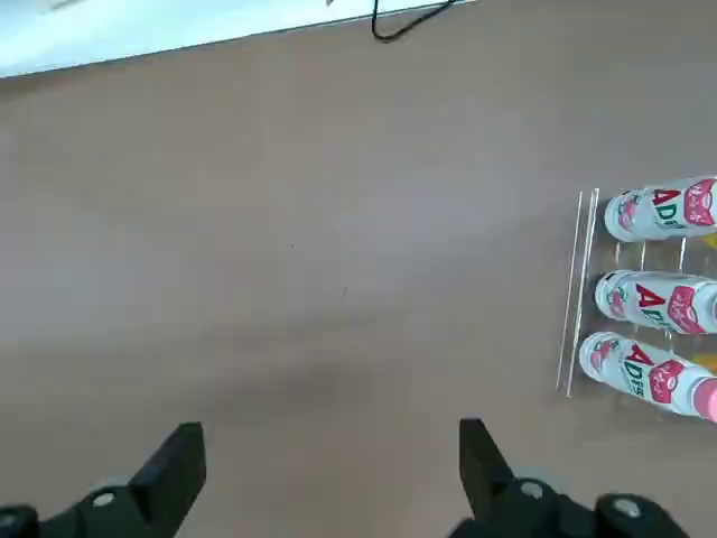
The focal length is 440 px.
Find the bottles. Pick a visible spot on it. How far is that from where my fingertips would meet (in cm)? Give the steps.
Where the fingertips would meet: at (336, 423), depth ≈ 15.6 cm
Bottles: at (661, 302), depth ≈ 49.1 cm
Forward = object depth − fingertip depth = 49.1 − 15.6 = 33.5 cm
Right of the fingertips ≈ 35.2 cm
Down from the fingertips ≈ -1.9 cm
Distance = √(forward² + right² + down²) = √(33.5² + 35.2² + (-1.9)²) = 48.6 cm
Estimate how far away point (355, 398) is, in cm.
62.2
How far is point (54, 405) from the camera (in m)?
0.631
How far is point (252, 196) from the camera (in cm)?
61.9
